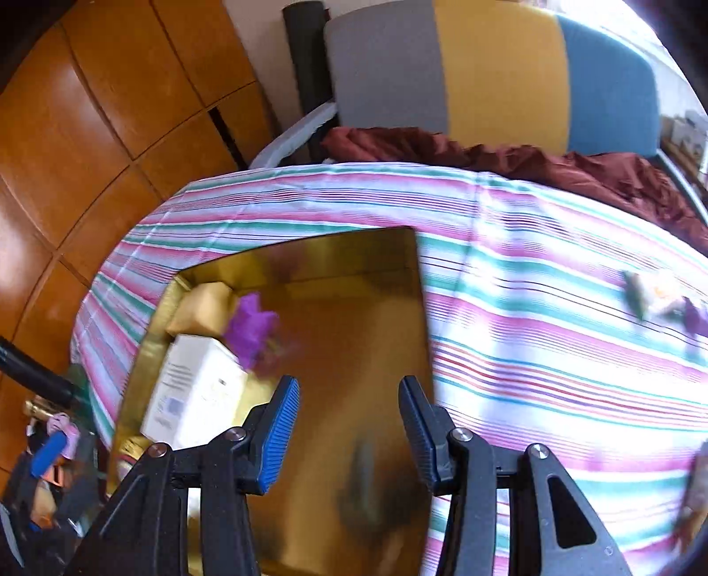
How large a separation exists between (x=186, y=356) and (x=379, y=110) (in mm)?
861

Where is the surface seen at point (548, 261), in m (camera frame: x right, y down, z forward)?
(0.189, -0.045, 0.205)

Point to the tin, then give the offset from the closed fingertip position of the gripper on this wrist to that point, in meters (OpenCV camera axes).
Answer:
(354, 248), offset (0.004, -0.087, 0.095)

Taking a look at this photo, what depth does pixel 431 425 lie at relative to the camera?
8.1 centimetres

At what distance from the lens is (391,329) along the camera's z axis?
0.21 metres

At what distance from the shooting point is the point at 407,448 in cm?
16.3

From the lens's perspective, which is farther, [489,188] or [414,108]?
[414,108]

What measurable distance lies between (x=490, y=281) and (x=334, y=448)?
0.19 m

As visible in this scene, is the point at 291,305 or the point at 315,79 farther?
the point at 315,79

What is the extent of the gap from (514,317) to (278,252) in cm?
21.2

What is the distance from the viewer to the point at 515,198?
0.857 feet

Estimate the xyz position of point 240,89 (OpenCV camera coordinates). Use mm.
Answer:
(-473, -959, 831)

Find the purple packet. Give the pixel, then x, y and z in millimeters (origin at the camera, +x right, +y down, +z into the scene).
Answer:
[255, 330], at (-76, 17, 213)

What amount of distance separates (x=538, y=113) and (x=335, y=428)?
34.30 inches

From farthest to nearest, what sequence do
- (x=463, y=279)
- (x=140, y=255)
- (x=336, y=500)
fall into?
(x=140, y=255), (x=463, y=279), (x=336, y=500)

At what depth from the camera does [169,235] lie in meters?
0.46

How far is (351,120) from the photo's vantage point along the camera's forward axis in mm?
753

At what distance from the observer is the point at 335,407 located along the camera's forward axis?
19.2cm

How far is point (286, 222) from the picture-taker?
1.102 feet
